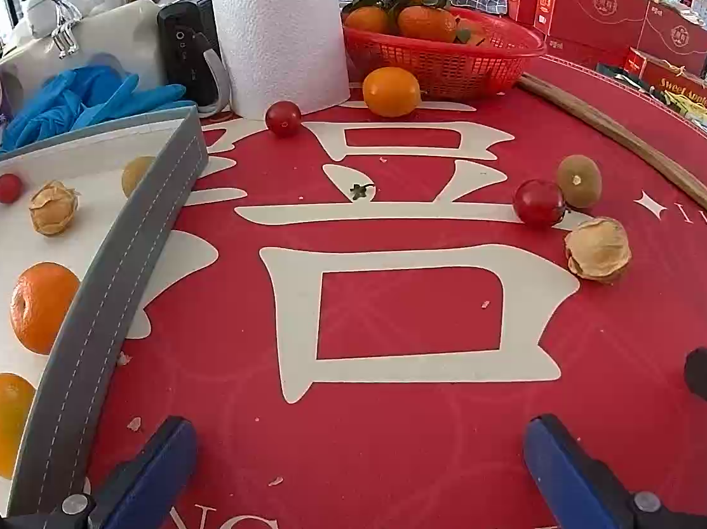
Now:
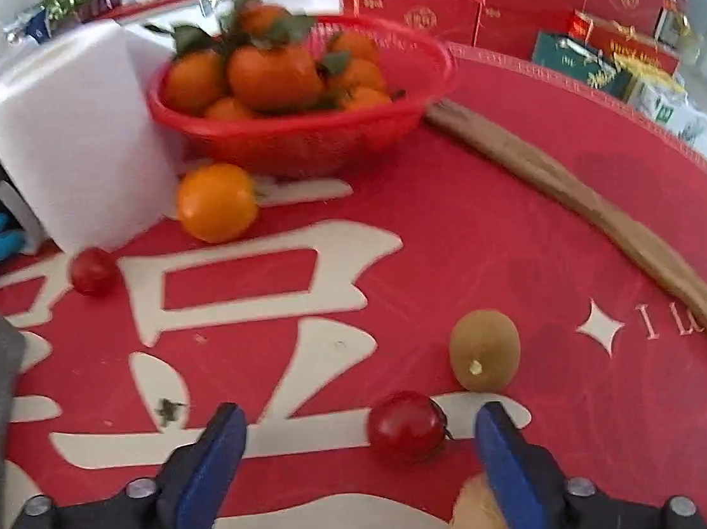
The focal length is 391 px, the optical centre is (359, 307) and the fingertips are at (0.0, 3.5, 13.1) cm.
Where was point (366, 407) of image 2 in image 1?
[504, 203]
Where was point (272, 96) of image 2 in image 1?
[430, 36]
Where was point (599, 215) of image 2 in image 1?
[645, 151]
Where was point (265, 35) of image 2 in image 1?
[421, 2]
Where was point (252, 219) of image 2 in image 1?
[413, 109]
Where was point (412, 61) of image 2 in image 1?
[514, 37]
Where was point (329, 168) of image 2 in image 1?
[460, 95]
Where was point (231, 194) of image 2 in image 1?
[406, 85]
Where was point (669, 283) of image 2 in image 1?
[697, 197]
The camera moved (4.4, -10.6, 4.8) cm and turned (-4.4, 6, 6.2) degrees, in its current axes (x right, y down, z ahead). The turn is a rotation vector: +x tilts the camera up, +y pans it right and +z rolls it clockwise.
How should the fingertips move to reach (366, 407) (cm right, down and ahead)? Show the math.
In image 1: (504, 203)
Lens distortion: small
Without the rotation = (504, 203) rotated by (4.4, -6, -6.2) degrees = (449, 161)
Disparity in y = 161 - 407 = -246 px
Pixels from centre = 161 - 307 = -146 px
Depth = (focal length × move down - pixels from centre × move ahead) / disparity = (391 × (-10.6) - (-146) × 4.8) / (-246) = (-4144.6 - (-700.8)) / (-246) = -3443.8 / (-246) = 14.0 cm
Right of the camera = (x - centre x) × depth / focal length = (366 - 359) × 14.0 / 391 = 0.3 cm
Down from the camera = (y - centre y) × depth / focal length = (407 - 307) × 14.0 / 391 = 3.6 cm
From the fingertips = (right, down, depth) - fingertips = (0.3, 3.6, 14.0) - (0.0, 3.5, 13.1) = (0.3, 0.1, 0.9) cm
Between the fingers? maybe
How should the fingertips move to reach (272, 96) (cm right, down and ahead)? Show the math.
In image 1: (430, 36)
Lens distortion: too large to triangulate
Depth by eye ≈ 15.4 cm
Right of the camera ≈ -3.9 cm
Down from the camera ≈ -9.5 cm
From the fingertips = (right, down, depth) - fingertips = (-3.9, -9.5, 15.4) - (0.0, 3.5, 13.1) = (-3.9, -13.0, 2.3) cm
Between the fingers? no
